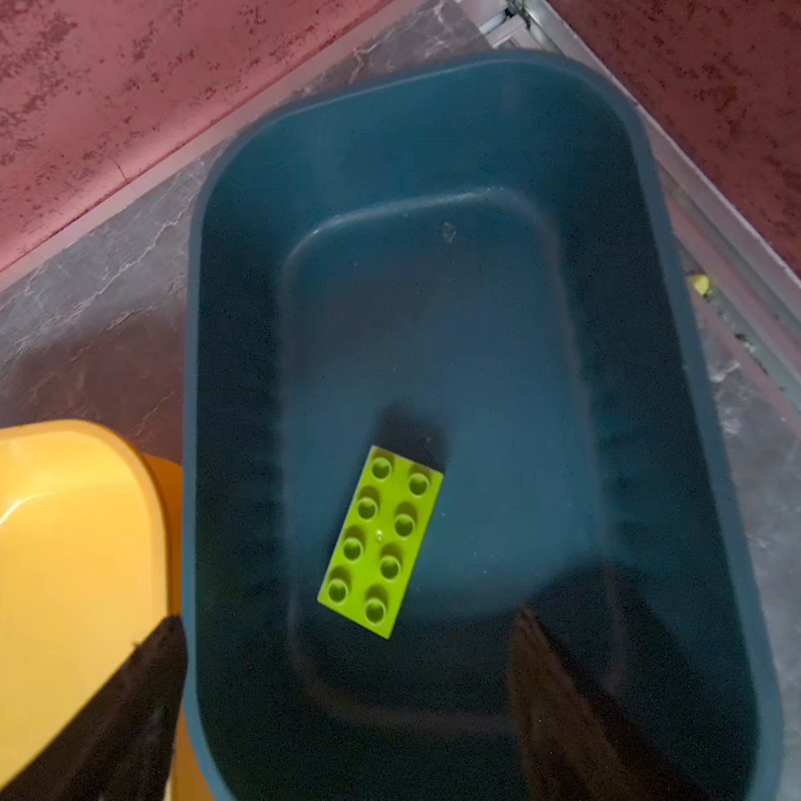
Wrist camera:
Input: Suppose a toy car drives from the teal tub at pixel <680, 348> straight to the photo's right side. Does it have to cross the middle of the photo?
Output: no
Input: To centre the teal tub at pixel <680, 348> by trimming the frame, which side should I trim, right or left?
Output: left
